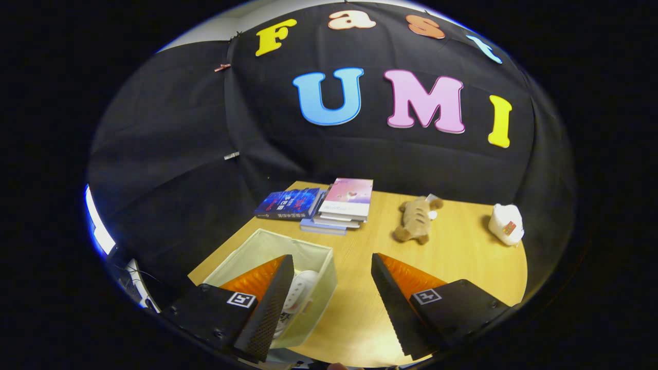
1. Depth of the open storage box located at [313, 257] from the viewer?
322 mm
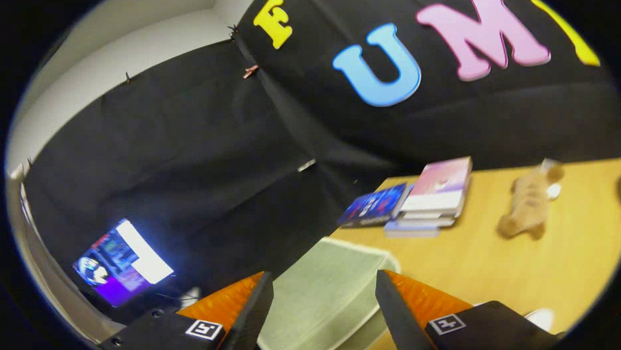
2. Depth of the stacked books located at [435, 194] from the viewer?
503 mm
